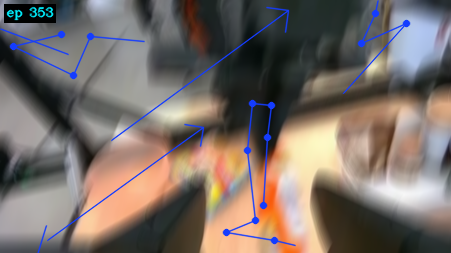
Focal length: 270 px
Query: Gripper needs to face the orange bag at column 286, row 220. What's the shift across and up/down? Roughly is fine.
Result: Right 3 cm, down 7 cm
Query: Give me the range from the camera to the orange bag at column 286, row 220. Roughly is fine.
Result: 20 cm
